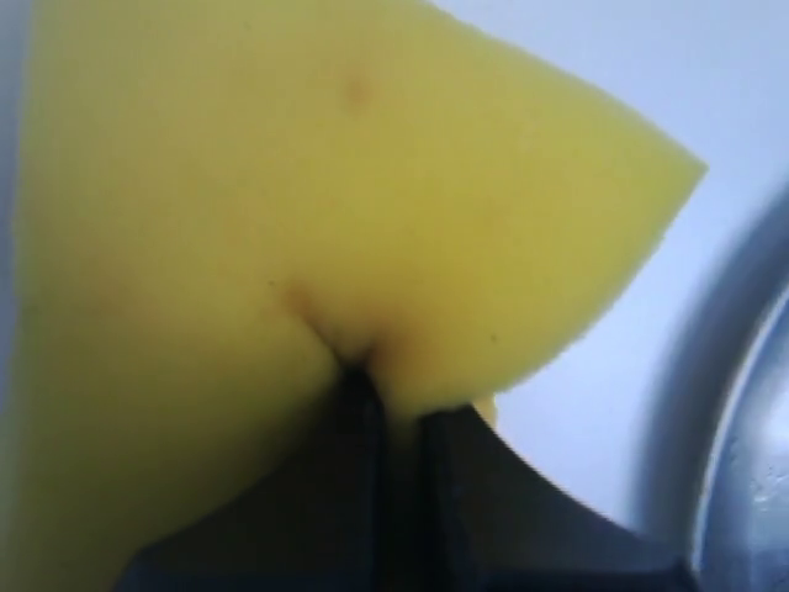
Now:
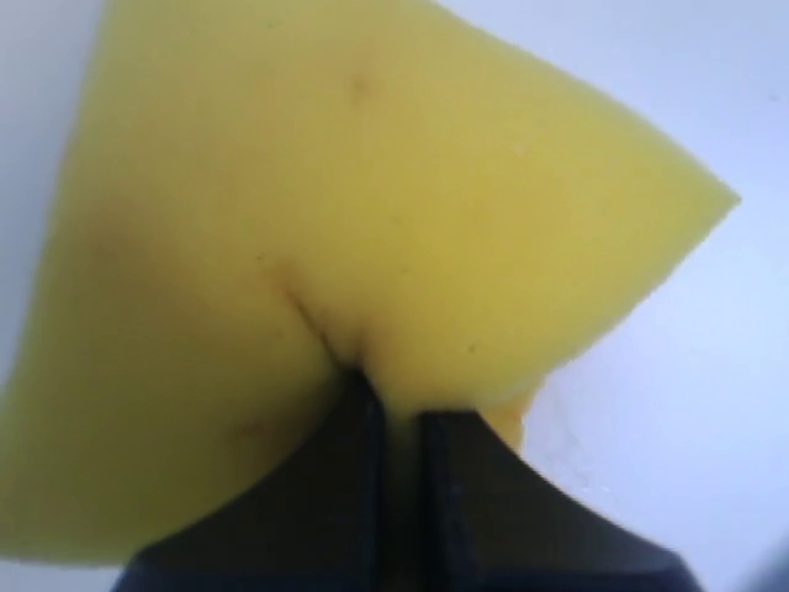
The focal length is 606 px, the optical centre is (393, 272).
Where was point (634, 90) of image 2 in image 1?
out of view
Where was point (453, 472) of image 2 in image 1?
on the gripper
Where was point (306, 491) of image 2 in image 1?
on the gripper
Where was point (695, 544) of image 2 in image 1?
[770, 72]
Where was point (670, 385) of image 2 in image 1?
out of view
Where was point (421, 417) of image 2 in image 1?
on the gripper
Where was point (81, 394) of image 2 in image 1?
out of view
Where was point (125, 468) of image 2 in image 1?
out of view
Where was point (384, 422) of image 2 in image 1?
on the gripper
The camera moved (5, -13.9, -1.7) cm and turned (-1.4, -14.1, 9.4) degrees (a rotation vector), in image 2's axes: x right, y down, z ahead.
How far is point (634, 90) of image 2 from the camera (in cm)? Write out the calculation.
Same point in image 1: out of view, so can't triangulate
Depth ≈ 14.0 cm
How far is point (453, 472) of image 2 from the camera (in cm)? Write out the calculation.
Same point in image 1: it moves with the camera, so can't triangulate
Depth ≈ 7.8 cm
